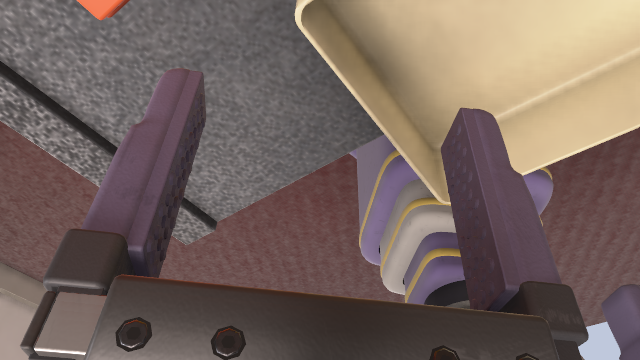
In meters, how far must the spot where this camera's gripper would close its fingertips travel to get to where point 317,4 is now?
0.151

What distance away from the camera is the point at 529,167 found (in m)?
0.287

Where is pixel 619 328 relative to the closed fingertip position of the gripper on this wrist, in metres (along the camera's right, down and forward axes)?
(0.113, 0.077, 0.049)

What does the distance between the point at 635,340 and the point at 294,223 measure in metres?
1.385

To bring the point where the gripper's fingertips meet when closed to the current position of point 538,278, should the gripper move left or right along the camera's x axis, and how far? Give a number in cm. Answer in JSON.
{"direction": "right", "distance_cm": 4.0}

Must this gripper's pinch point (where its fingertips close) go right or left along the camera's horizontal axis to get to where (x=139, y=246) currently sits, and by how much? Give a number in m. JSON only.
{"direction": "left", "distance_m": 0.036}

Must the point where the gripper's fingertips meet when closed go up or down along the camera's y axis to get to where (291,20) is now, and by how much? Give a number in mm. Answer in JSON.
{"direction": "up", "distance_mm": 80}

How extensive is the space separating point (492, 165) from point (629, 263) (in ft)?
6.198

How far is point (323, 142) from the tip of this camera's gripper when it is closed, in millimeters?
223

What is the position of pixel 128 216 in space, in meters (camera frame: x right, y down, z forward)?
(-0.036, 0.007, 0.087)

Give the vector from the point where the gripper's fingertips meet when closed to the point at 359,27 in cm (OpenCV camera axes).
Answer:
(2.2, -7.5, 15.4)

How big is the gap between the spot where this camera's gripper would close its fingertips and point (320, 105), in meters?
0.202

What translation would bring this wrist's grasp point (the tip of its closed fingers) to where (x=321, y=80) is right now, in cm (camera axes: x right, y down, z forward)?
(-0.2, -4.9, 18.5)

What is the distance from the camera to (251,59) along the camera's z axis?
0.304 metres

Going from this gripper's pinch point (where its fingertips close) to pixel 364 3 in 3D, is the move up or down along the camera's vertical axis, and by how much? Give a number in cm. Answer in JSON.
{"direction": "up", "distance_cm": 8.6}

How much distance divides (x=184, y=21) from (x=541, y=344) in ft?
0.905

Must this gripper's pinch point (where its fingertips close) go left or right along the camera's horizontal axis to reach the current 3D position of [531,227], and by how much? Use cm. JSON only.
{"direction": "right", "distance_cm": 4.3}

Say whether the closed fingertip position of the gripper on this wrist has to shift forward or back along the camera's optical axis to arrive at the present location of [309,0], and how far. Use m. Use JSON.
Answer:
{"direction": "forward", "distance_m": 0.085}

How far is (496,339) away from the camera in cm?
7.0

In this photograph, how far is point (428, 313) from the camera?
72 millimetres
